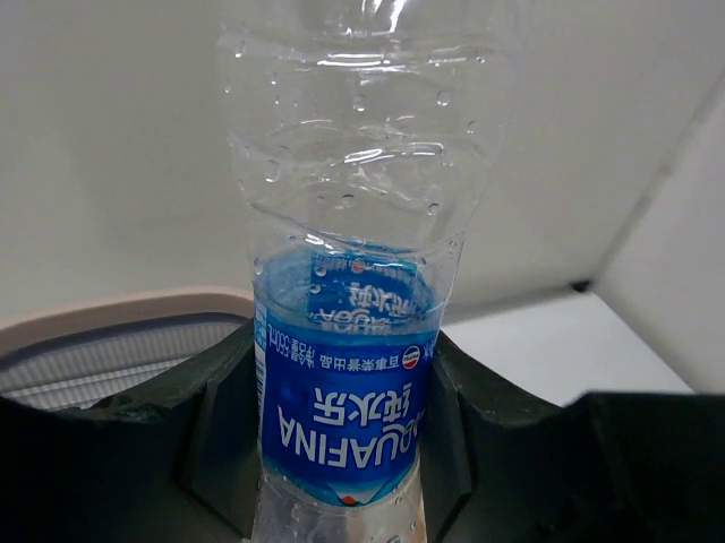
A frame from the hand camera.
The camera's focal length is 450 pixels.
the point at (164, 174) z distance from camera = 0.46 metres.
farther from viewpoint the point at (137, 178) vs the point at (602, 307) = The point at (602, 307).
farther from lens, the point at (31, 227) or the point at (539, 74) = The point at (539, 74).
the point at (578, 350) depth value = 0.78 metres.
